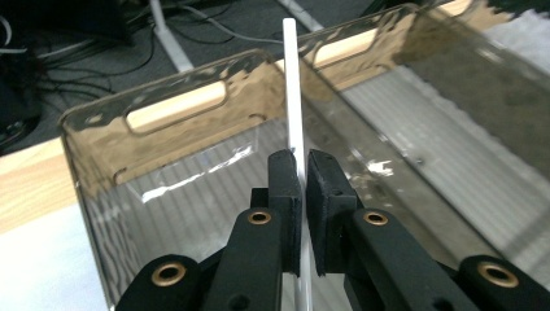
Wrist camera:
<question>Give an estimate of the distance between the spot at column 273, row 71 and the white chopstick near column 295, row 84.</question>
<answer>11.4 centimeters</answer>
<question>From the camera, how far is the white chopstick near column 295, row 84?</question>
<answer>12.5 centimeters</answer>
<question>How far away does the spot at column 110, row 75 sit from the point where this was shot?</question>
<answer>127.7 centimeters</answer>
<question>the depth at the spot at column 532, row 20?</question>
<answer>34.4 centimeters</answer>
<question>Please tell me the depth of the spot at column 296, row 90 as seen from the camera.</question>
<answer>12.4 centimeters</answer>
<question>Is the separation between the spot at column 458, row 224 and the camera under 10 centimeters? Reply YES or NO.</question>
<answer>NO</answer>
